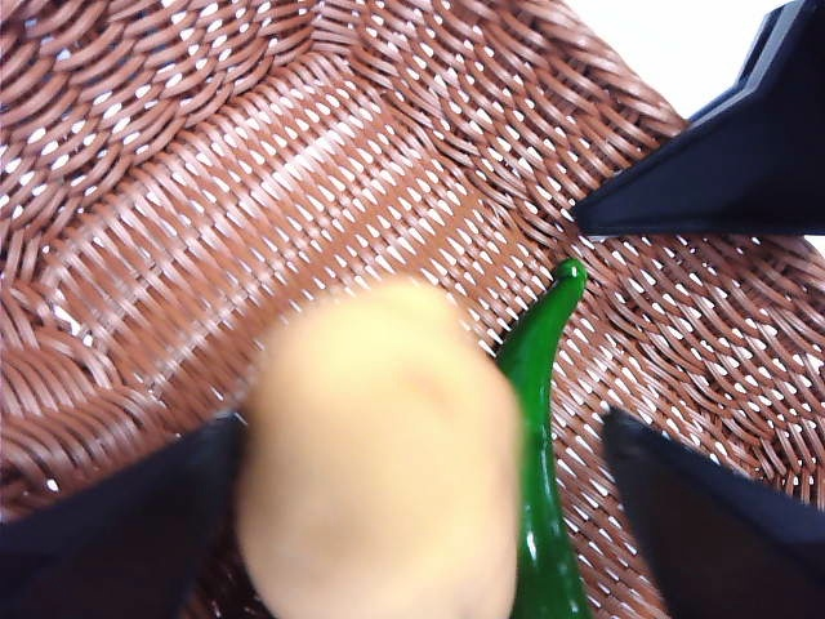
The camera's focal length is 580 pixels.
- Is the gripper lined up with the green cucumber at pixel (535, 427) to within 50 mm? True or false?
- true
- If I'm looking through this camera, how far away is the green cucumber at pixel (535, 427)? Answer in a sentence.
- I'd say 151 mm.
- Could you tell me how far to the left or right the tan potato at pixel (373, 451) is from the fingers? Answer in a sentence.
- That's 9 mm to the left.
